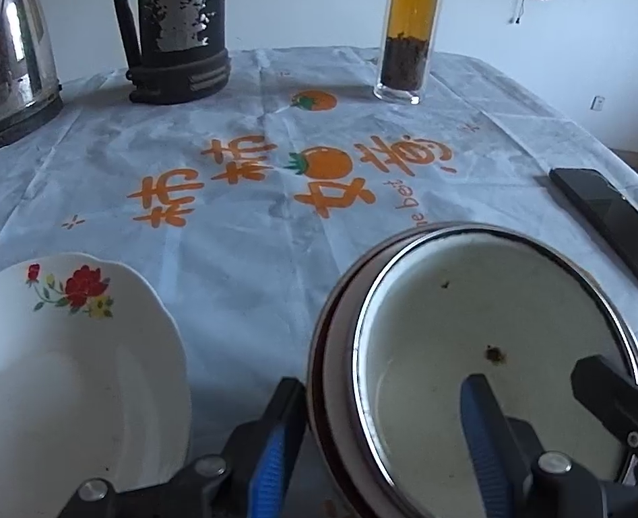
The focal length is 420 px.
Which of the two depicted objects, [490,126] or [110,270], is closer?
[110,270]

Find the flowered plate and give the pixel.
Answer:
[34,414]

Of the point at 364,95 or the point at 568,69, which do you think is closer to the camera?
the point at 364,95

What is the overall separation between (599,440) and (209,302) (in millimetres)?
203

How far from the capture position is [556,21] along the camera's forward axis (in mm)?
1589

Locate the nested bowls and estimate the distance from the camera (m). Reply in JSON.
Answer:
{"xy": [536, 371], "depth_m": 0.142}

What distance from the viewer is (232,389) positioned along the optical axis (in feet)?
0.614

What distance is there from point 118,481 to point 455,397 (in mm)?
143

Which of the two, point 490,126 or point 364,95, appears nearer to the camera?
point 490,126

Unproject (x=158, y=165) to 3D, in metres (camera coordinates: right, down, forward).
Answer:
(-0.142, -0.082, 0.337)

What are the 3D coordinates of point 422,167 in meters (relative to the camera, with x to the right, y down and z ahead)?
(0.088, -0.081, 0.345)

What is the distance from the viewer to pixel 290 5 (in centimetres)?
149.8

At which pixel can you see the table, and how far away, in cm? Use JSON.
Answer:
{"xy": [236, 239], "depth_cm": 26.7}

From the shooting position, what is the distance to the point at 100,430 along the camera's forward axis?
0.520 feet

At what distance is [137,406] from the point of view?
156mm

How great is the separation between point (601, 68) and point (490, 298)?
2.484 meters

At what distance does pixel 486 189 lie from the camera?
324 millimetres

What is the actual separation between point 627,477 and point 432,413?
0.255 feet

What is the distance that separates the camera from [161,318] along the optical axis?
0.161 m

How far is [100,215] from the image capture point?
287 millimetres
